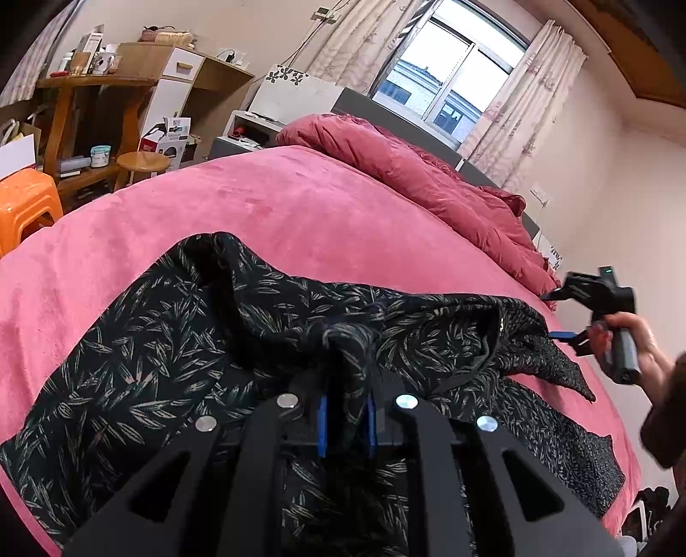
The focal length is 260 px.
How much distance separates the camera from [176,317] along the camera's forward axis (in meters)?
0.11

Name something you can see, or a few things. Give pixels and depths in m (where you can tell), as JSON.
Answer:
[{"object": "desk", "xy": [107, 81]}, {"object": "pink bed", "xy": [299, 214], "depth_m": 0.292}, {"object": "pants", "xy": [171, 355], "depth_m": 0.099}, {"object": "cardboard box", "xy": [165, 137], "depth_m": 0.852}]

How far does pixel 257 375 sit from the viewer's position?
0.12m

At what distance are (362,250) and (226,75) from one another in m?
1.84

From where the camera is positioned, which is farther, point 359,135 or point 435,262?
point 359,135

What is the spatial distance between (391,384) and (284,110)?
1820 mm

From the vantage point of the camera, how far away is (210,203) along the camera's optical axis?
221 millimetres

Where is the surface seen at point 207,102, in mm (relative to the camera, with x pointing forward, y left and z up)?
(1423, 1008, 1395)

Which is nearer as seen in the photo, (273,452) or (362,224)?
(273,452)

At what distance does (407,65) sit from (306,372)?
6.861ft

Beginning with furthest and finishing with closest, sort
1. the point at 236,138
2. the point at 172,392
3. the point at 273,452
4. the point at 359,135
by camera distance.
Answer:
the point at 236,138
the point at 359,135
the point at 172,392
the point at 273,452

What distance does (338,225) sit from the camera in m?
0.32

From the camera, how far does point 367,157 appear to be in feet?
2.93

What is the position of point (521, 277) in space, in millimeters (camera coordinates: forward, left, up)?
(1095, -892, 57)

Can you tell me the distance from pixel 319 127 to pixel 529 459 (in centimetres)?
105.7

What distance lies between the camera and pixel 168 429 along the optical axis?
74mm

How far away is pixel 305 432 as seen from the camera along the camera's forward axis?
0.07m

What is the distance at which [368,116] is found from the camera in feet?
4.70
